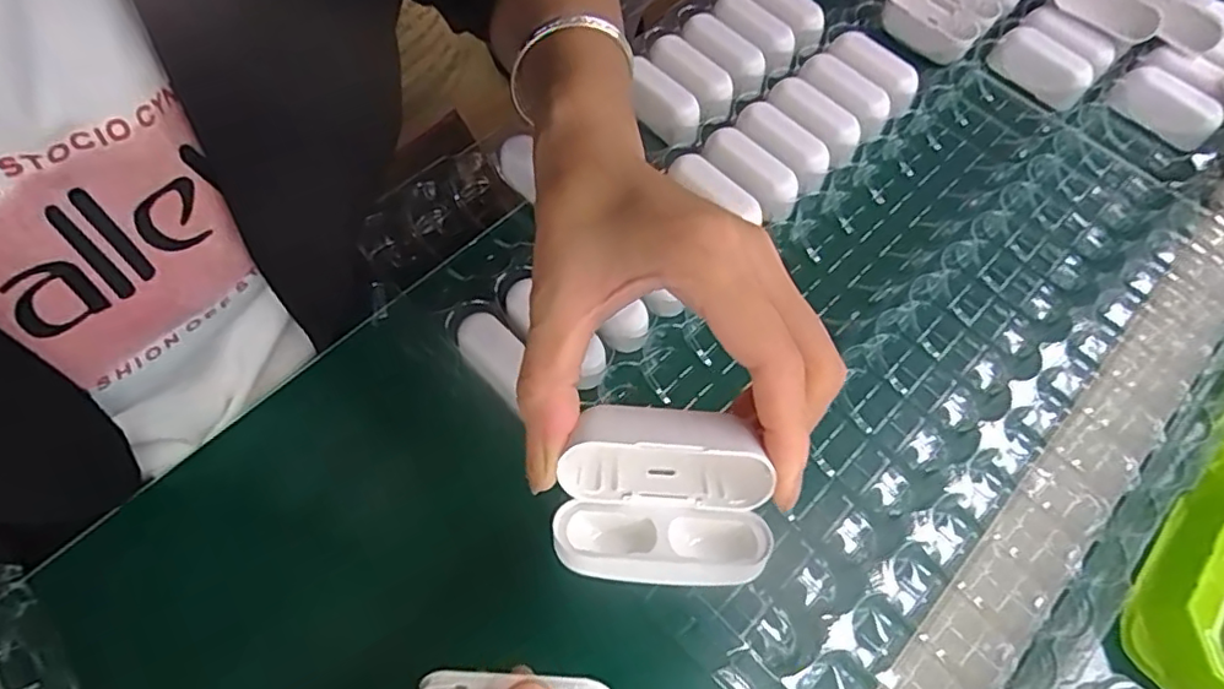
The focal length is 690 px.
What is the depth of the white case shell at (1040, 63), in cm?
46.3
